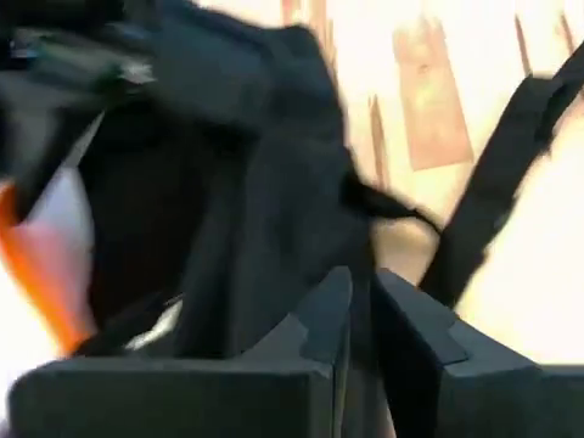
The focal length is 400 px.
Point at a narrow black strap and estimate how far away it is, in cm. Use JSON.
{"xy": [544, 96], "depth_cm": 29.0}
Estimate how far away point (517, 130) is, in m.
0.29
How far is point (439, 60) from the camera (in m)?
0.35
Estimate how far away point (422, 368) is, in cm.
6.7
